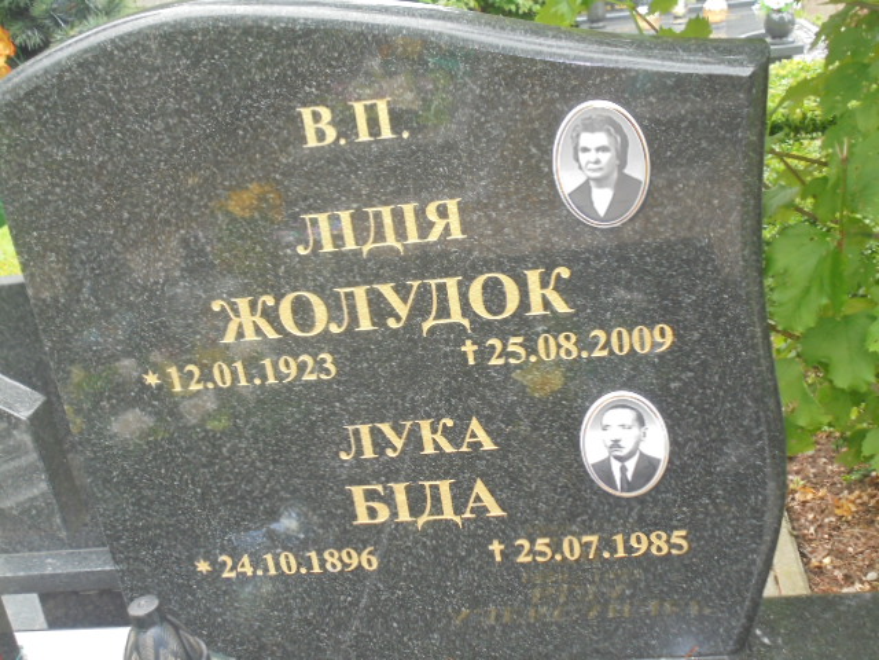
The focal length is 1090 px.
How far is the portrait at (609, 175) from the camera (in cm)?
100.2
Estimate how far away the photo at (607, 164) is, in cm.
100.0
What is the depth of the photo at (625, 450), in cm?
110.0
